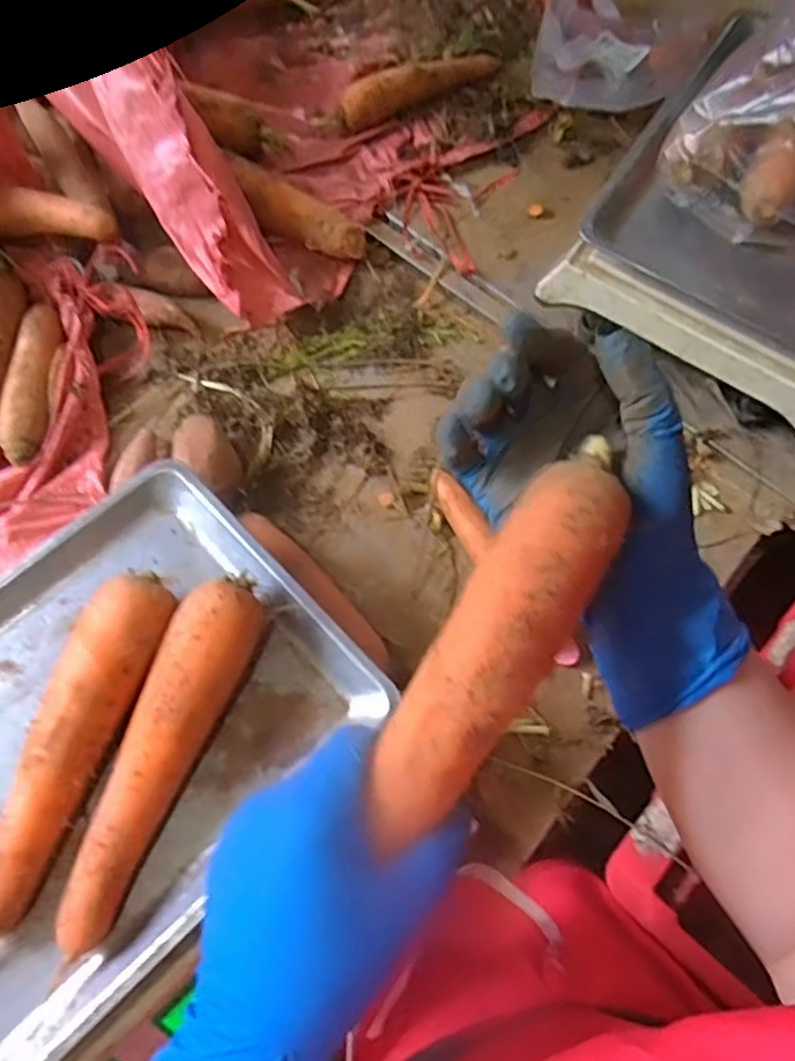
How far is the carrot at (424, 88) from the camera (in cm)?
70.6
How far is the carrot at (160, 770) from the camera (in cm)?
39.4
